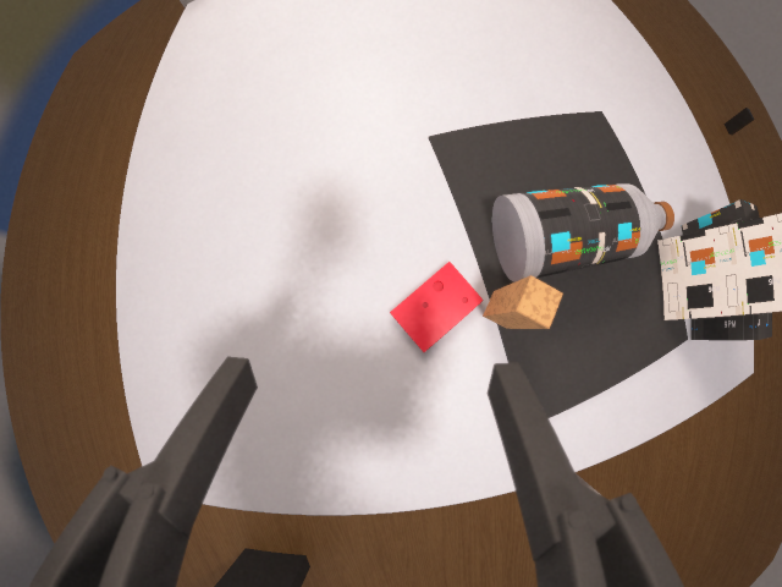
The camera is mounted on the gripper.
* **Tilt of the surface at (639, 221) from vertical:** 73 degrees
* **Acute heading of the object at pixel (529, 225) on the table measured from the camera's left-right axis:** 11 degrees
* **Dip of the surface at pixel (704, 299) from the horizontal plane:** 64 degrees
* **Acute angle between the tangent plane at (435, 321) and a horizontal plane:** 0 degrees
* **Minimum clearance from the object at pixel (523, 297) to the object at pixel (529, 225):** 8 millimetres
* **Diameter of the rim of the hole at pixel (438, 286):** 9 millimetres
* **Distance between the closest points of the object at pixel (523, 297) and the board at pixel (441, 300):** 6 millimetres
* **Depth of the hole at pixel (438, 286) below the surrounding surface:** 5 millimetres
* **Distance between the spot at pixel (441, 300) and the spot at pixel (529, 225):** 97 millimetres
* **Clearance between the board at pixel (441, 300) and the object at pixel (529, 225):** 29 millimetres
